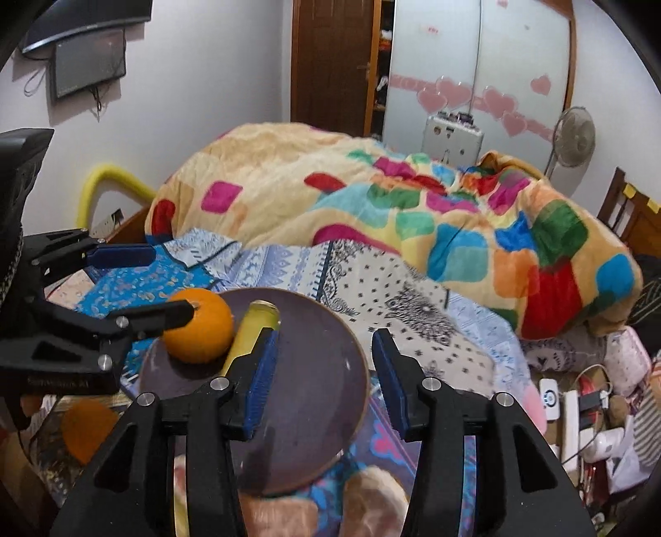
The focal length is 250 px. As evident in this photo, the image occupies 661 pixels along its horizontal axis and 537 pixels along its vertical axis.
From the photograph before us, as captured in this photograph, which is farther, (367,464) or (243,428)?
(367,464)

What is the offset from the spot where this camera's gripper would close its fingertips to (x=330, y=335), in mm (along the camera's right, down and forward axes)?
(6, 19, 97)

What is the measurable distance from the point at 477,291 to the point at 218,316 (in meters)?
0.39

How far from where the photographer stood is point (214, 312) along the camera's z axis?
0.19m

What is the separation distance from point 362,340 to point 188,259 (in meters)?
0.32

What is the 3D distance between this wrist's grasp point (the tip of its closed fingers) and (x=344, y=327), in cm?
9.9

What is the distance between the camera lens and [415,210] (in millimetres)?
499

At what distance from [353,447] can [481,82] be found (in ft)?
6.77

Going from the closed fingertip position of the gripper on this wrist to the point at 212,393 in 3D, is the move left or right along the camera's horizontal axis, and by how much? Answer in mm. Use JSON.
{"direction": "left", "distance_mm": 37}

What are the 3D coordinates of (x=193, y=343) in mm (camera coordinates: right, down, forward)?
(-101, 54, 176)

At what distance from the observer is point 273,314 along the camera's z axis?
0.22 meters

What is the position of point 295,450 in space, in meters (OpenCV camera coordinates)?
(-0.020, 0.125, 0.151)

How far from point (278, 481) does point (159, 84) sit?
167.6cm

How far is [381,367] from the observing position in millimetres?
99

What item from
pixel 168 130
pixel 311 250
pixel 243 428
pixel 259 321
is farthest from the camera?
pixel 168 130

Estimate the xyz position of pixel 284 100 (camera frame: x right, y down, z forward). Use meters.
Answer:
(-0.412, -1.851, 2.241)

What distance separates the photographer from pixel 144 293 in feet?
0.88

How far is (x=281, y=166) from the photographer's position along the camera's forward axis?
606 mm

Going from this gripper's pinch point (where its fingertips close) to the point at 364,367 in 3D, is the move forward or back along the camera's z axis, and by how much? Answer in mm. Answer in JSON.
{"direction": "forward", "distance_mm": 66}

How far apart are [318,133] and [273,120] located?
1.83m

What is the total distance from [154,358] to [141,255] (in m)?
0.10

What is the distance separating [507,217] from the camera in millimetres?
537

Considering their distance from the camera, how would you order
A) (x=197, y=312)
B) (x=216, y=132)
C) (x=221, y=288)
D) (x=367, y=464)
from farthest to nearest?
(x=216, y=132) → (x=221, y=288) → (x=197, y=312) → (x=367, y=464)

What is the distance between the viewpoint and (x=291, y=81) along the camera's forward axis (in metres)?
2.07

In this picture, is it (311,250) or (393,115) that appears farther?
(393,115)

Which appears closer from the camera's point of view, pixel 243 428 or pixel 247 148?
pixel 243 428

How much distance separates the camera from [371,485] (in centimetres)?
12.9
